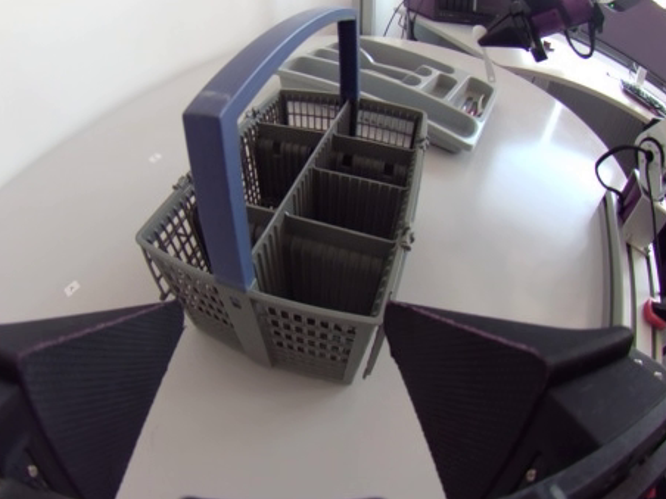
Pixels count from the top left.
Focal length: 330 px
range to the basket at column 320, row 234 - 20.8 centimeters
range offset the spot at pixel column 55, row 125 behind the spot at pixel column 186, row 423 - 23.6 centimeters
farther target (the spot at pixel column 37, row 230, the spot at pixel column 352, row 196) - The spot at pixel column 37, row 230
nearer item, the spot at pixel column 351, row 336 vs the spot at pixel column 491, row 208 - The spot at pixel column 351, row 336
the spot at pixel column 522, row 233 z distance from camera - 35.4 centimeters
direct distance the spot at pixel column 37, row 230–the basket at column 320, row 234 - 40.9 centimeters
